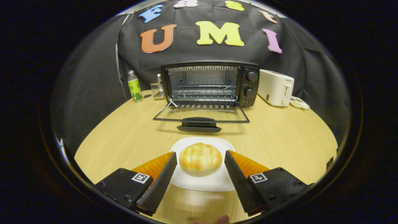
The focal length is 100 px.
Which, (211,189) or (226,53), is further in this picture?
(226,53)

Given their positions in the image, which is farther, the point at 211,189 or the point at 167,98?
the point at 167,98

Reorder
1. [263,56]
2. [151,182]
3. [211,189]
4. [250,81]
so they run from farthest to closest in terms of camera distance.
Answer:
1. [263,56]
2. [250,81]
3. [211,189]
4. [151,182]

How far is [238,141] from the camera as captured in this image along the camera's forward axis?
0.24 metres

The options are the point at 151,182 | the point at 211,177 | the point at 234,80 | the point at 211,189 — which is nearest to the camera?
the point at 151,182

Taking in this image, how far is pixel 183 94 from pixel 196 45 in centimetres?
45.9

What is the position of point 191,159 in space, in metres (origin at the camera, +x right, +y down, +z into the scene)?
(-0.017, 0.081, 0.152)

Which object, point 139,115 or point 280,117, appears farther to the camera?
point 139,115

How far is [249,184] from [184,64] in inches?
13.88

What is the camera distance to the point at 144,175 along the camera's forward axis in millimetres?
66

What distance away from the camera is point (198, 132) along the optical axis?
0.27 metres

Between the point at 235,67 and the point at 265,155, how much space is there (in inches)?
11.79

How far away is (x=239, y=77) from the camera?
29.6 centimetres

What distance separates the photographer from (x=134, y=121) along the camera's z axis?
33.4 cm

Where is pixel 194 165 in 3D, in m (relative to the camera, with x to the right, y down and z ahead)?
(-0.012, 0.091, 0.145)

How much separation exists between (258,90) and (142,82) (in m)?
0.83

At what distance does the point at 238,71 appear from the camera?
0.28m

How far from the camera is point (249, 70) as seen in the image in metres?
0.27

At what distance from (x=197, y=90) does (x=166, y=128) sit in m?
0.24

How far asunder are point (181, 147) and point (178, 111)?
18.9 centimetres

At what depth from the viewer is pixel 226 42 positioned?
0.52m

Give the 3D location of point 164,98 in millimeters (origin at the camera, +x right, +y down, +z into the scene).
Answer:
(-195, -107, 503)

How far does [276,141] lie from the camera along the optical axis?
20.9 centimetres
